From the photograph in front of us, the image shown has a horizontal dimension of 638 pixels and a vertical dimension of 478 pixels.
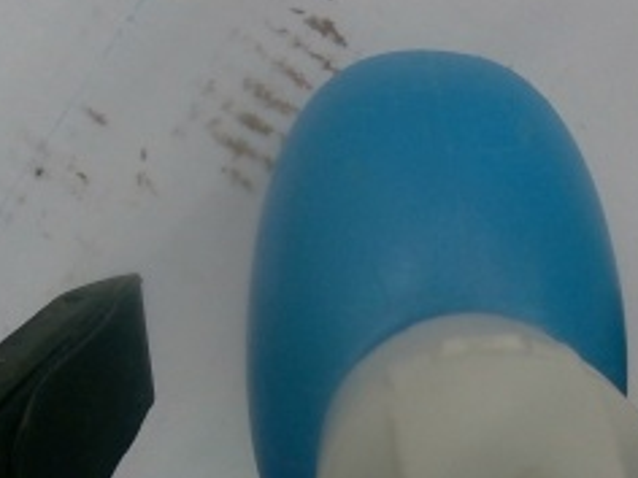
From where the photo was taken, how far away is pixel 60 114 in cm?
23.3

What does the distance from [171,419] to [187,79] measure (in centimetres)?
13.9

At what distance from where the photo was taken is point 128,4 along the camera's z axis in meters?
0.228

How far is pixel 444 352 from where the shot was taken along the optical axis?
0.149 feet

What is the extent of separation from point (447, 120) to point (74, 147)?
19.4 centimetres

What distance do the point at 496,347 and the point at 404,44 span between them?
0.665 ft

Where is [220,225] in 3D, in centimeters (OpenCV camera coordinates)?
(-3.9, -0.5, 23.7)

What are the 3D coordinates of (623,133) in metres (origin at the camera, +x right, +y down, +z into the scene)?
(0.122, -0.042, 0.231)

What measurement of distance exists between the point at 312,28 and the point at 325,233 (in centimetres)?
17.3

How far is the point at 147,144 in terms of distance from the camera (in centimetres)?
23.4

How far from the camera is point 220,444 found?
248mm

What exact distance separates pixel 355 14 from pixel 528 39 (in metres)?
0.068

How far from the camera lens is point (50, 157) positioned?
9.26 inches

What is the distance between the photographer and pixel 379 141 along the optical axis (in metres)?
0.078

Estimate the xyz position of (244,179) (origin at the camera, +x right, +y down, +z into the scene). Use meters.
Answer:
(-0.029, -0.023, 0.235)

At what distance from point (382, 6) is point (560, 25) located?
0.070 meters

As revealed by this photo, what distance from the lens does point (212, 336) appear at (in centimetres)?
24.3

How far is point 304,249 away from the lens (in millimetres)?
69
